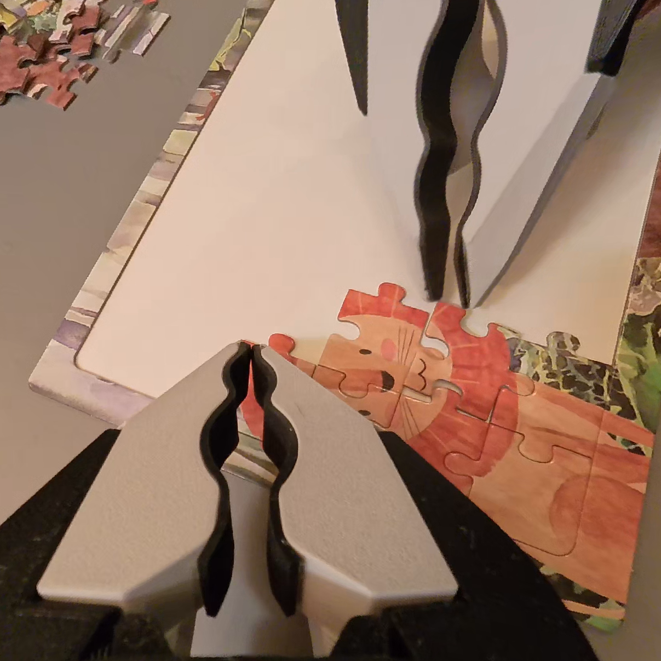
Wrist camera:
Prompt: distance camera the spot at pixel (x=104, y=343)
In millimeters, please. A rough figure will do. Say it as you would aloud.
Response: One hundred sixty-eight millimetres

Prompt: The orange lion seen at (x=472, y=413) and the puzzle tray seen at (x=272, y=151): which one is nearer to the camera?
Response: The orange lion

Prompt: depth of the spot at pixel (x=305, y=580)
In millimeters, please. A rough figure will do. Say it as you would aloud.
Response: Sixty-six millimetres

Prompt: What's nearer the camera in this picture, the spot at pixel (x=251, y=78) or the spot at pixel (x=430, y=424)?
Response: The spot at pixel (x=430, y=424)

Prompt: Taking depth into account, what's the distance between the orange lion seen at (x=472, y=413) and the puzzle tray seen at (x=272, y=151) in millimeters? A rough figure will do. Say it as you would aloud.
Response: One hundred forty-two millimetres

